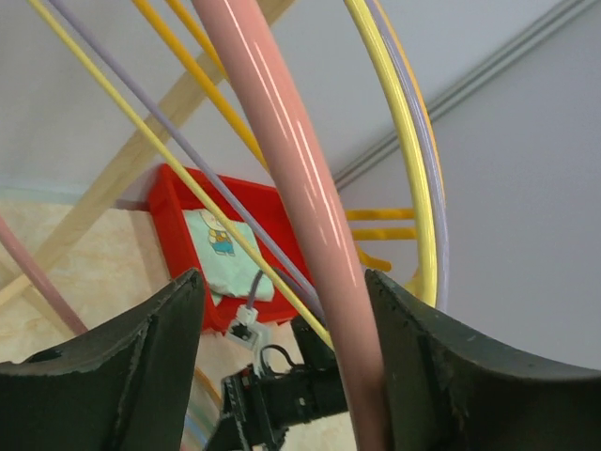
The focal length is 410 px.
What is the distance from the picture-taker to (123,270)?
1.920 ft

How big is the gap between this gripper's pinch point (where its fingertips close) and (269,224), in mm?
802

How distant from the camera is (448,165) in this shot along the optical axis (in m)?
0.860

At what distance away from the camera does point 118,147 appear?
579 mm

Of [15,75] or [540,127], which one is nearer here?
[15,75]

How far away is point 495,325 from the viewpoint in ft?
2.619

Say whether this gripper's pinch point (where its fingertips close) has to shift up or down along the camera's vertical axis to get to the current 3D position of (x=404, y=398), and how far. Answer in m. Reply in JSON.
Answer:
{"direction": "down", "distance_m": 0.023}

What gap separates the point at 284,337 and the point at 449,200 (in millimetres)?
440

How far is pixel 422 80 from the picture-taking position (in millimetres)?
778

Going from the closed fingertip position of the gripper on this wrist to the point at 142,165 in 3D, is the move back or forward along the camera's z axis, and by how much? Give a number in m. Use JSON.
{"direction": "forward", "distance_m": 0.196}

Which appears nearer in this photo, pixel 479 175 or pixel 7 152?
pixel 7 152

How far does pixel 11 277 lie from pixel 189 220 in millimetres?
301

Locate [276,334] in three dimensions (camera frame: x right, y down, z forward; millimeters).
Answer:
(-46, 204, 755)

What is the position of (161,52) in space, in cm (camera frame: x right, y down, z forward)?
(-16.5, -20.5, 47.2)

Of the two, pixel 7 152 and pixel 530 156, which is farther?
pixel 530 156

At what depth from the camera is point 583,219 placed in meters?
0.730

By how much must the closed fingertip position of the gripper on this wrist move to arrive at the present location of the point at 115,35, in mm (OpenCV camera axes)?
(-194, -225, 278)

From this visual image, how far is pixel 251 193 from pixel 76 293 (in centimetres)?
41.3

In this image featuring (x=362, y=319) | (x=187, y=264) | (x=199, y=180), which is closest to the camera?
(x=362, y=319)

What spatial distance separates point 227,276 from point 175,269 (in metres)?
0.100

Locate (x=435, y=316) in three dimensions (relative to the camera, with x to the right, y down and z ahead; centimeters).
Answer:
(3.2, 2.2, 9.9)

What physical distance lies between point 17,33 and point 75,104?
10.8 cm

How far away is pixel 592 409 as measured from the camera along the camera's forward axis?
0.045 metres

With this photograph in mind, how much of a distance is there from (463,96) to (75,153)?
2.368 ft

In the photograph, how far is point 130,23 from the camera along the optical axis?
1.390 feet

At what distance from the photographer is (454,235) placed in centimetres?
84.7

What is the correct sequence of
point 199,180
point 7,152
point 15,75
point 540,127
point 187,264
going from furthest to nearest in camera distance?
point 540,127, point 199,180, point 187,264, point 7,152, point 15,75
